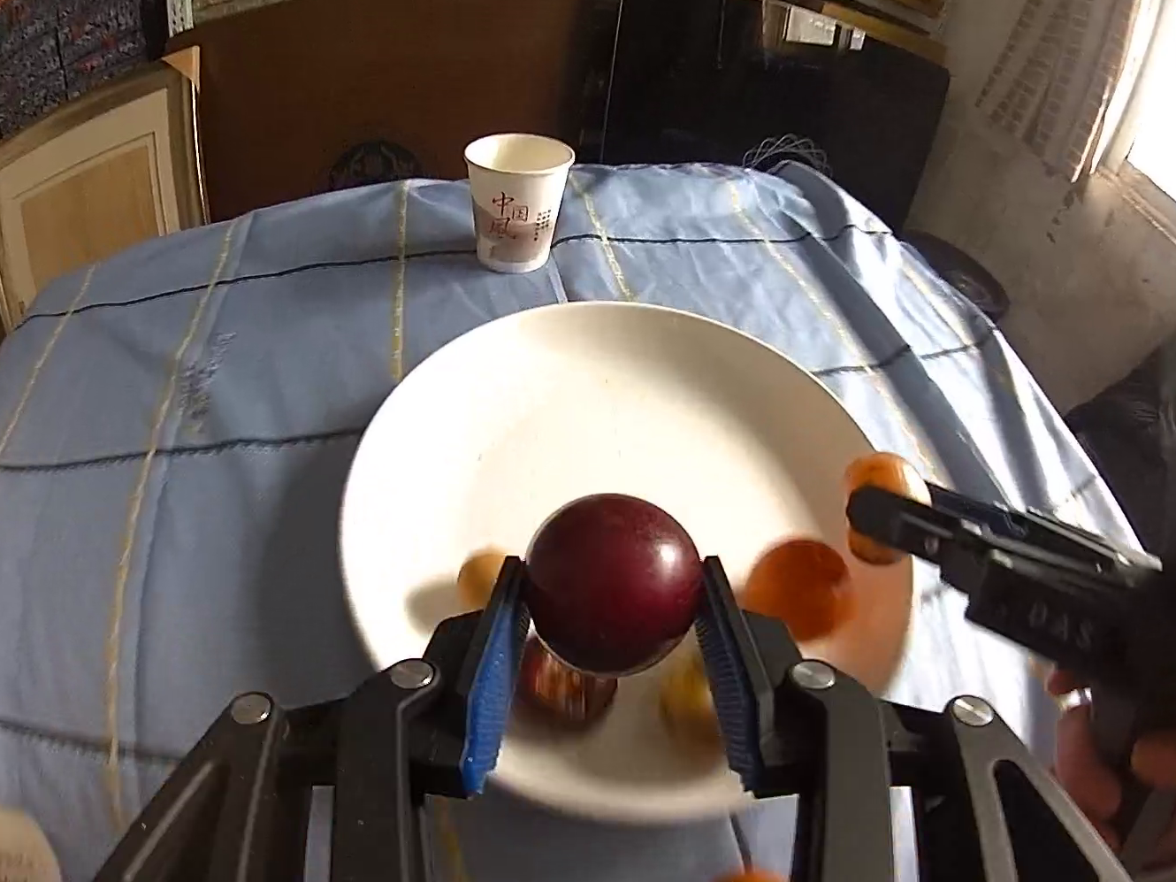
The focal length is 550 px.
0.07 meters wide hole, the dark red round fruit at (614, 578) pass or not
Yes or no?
yes

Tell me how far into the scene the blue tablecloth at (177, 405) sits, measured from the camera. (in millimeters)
251 millimeters from the camera.

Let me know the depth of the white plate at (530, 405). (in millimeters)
The camera is 281 millimeters from the white plate at (530, 405).

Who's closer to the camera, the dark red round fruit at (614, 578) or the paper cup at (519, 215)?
Pretty sure it's the dark red round fruit.

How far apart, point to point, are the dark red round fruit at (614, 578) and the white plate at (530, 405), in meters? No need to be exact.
approx 0.19 meters

